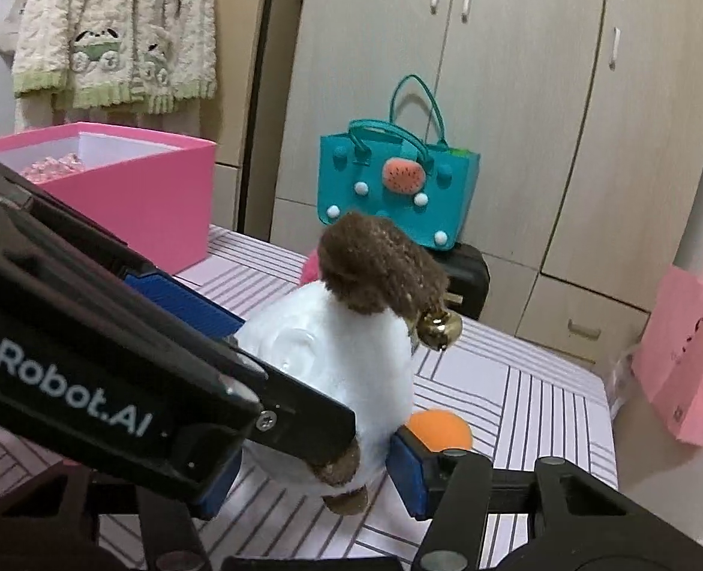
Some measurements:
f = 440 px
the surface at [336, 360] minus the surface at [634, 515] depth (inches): 2.5
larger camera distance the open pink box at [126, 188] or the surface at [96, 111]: surface at [96, 111]
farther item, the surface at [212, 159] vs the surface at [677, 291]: surface at [677, 291]
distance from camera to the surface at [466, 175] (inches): 32.8
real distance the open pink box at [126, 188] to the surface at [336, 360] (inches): 9.2
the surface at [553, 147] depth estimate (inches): 36.8
